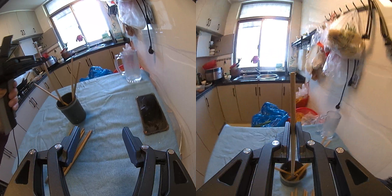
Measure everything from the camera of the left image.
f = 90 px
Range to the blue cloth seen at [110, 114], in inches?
around 12.7 inches

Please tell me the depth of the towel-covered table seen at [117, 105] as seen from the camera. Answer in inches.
around 13.6 inches

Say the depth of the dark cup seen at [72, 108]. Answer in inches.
around 11.8 inches

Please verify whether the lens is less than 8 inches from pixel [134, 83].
no

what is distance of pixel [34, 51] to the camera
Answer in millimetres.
around 1366 millimetres

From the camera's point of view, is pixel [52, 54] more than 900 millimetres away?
yes

